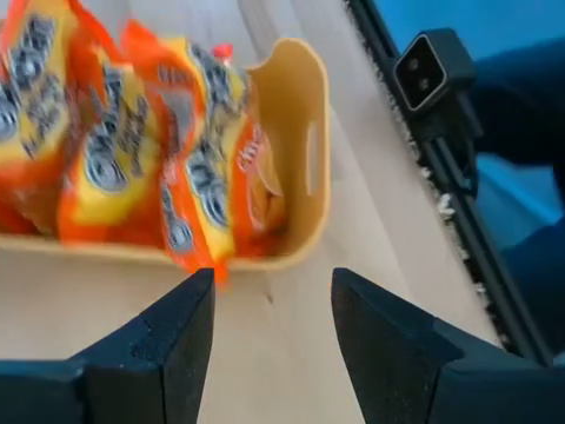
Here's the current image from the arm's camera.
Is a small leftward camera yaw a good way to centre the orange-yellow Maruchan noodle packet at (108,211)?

yes

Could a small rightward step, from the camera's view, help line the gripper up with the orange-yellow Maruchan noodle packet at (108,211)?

no

